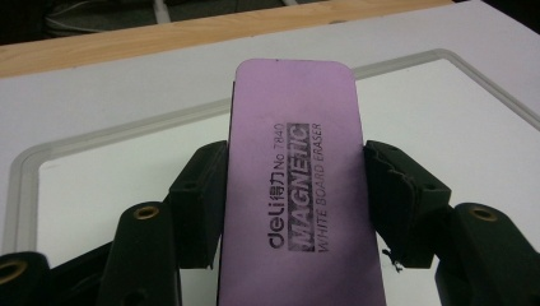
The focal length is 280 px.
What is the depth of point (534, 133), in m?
0.27
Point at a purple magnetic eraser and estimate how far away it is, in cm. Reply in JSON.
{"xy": [301, 254], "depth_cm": 7.8}
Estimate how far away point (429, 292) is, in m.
0.17
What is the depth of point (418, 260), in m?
0.07
